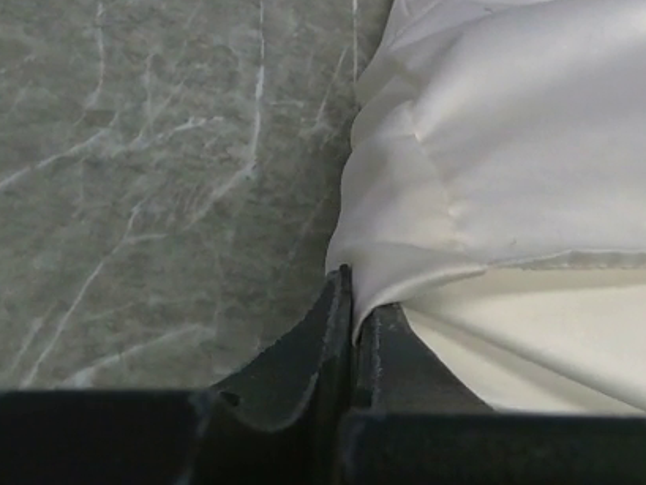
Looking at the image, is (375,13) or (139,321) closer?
(139,321)

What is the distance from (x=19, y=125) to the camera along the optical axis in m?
0.417

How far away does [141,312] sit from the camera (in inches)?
17.07

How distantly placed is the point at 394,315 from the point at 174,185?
37.4 cm

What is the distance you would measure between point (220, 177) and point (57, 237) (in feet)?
0.407

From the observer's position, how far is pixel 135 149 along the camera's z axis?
1.490 feet

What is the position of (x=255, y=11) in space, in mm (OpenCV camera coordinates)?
(-59, -200, 535)

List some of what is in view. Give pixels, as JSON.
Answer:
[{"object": "pillowcase", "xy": [627, 130]}]

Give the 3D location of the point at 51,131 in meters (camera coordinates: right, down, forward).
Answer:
(-0.179, -0.074, 0.426)

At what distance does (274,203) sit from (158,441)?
0.474 metres

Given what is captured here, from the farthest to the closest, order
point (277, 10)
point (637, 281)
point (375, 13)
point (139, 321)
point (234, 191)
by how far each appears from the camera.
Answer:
1. point (375, 13)
2. point (277, 10)
3. point (234, 191)
4. point (139, 321)
5. point (637, 281)

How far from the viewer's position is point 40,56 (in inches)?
17.02

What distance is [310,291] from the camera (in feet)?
1.662

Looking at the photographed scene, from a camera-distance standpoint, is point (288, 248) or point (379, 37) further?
point (379, 37)

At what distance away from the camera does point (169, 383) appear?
0.434 metres

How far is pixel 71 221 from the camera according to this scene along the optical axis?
42.2 centimetres

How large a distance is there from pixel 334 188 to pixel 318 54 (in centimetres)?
12.8

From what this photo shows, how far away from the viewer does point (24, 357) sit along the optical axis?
1.287ft
